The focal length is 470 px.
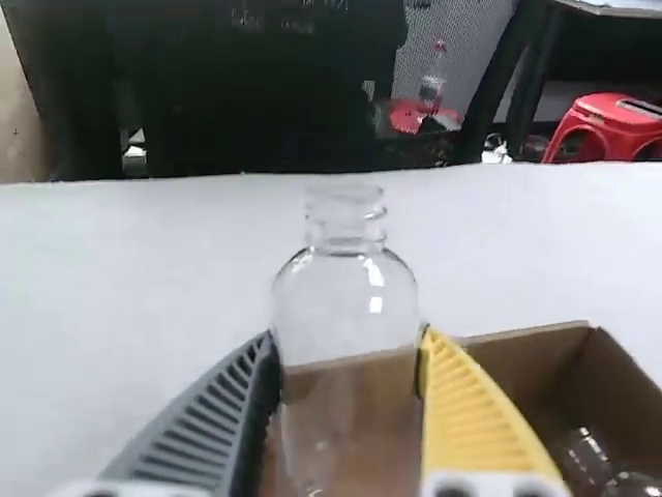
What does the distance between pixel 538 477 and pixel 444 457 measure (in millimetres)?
15

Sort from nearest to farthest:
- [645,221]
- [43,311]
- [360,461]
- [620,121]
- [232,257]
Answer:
[360,461] → [43,311] → [232,257] → [645,221] → [620,121]

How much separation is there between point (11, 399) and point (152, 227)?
14.5cm

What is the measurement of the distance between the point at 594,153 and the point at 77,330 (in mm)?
1660

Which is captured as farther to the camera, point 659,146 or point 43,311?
point 659,146

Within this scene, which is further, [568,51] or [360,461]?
[568,51]

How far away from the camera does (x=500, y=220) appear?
356 millimetres

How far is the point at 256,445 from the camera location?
0.093 m

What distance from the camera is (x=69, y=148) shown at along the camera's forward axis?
142.3 cm

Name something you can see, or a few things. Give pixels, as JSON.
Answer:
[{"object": "clear bottle", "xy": [347, 300]}]

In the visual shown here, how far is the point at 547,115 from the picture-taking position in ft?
6.431

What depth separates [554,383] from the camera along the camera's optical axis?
0.707 ft

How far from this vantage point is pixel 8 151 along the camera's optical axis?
41.93 inches

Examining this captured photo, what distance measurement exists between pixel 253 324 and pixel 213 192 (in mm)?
153

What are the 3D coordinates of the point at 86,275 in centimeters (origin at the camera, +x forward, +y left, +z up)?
(28.2, 14.7, -1.5)

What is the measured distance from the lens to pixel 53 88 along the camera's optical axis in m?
1.321

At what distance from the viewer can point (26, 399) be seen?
8.26 inches

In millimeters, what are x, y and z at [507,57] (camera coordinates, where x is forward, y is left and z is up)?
(543, -205, 223)
